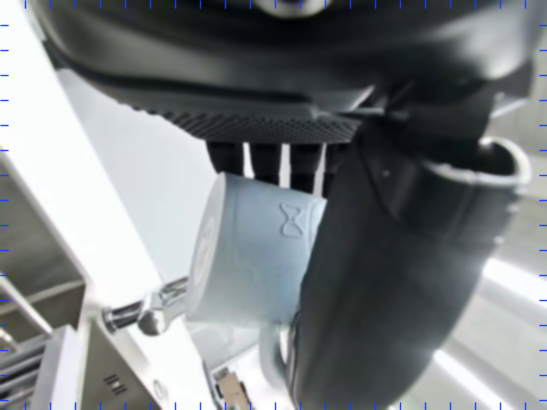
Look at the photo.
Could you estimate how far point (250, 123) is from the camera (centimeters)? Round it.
Approx. 7 centimetres
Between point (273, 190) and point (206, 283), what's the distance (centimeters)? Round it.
Approx. 5 centimetres
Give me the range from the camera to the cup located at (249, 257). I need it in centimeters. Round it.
Approx. 10 centimetres
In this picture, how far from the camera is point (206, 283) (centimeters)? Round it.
Approx. 10 centimetres
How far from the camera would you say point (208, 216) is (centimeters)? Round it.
Approx. 12 centimetres
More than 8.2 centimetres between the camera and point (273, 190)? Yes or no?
Yes
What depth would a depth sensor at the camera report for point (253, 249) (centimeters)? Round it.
Approx. 10 centimetres
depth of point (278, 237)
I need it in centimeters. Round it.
Approx. 11 centimetres
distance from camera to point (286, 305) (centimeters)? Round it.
Approx. 10 centimetres
